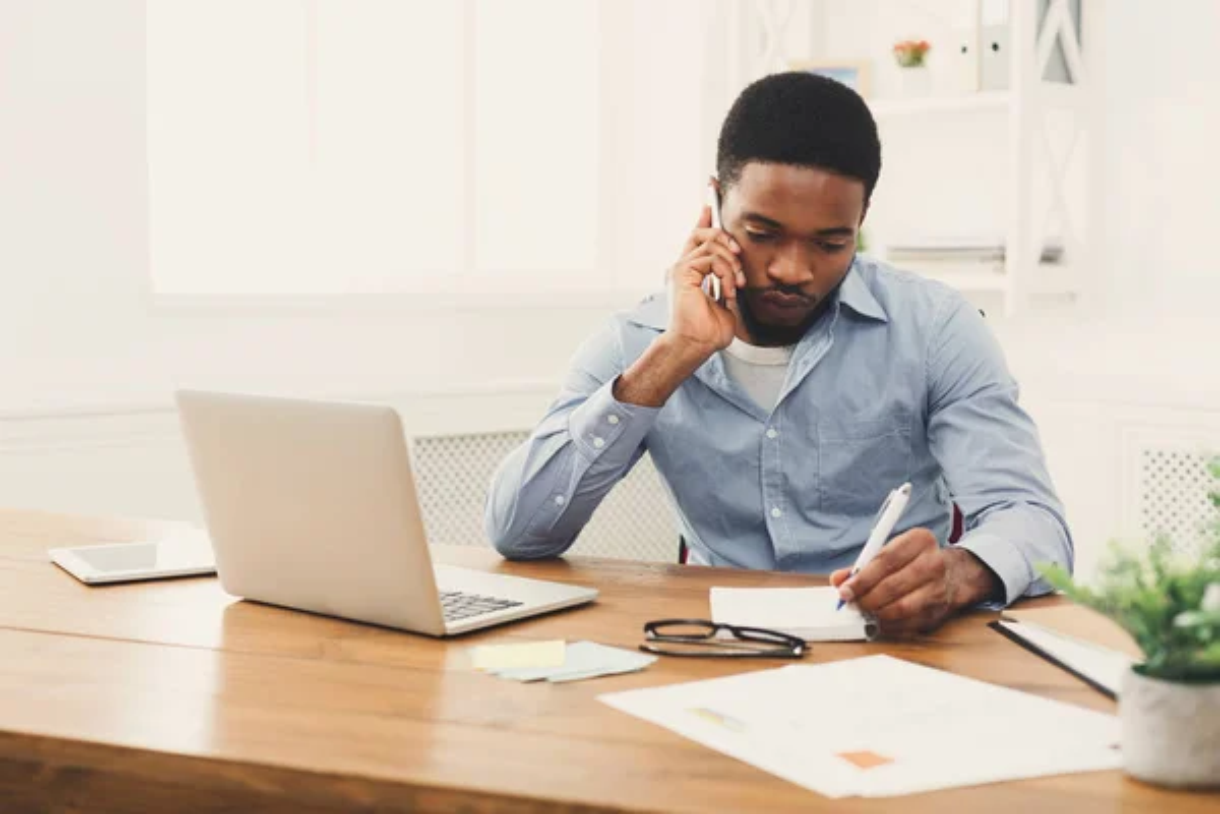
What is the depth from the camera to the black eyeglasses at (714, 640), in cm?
232.8
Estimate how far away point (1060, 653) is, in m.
2.267
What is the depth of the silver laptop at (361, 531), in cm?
242.9
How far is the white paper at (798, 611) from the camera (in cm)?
243.6
